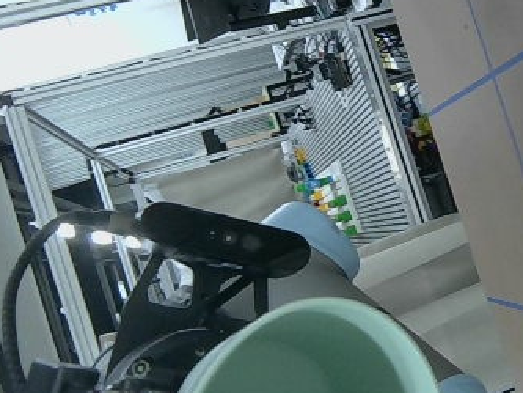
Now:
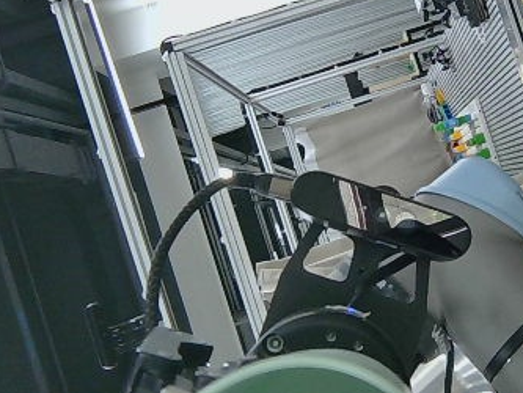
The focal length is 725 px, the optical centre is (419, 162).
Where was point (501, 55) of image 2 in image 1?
[364, 120]
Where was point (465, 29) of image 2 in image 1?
[328, 92]
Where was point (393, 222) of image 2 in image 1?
moved
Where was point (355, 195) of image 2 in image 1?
moved
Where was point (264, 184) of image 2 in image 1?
moved
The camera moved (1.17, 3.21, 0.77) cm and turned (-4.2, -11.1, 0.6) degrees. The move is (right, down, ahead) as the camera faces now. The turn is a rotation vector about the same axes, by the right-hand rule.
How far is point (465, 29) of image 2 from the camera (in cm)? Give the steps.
Match in image 1: (328, 92)
Lens distortion: small
Corrected for the turn = (328, 92) rotated by (4.2, 11.1, -0.6) degrees = (468, 38)
Disparity in y = 38 − 29 = 9 px, too small to triangulate
Depth ≈ 280.4 cm
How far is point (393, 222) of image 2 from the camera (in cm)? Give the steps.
Match in image 1: it moved, so can't triangulate
Depth ≈ 34.3 cm
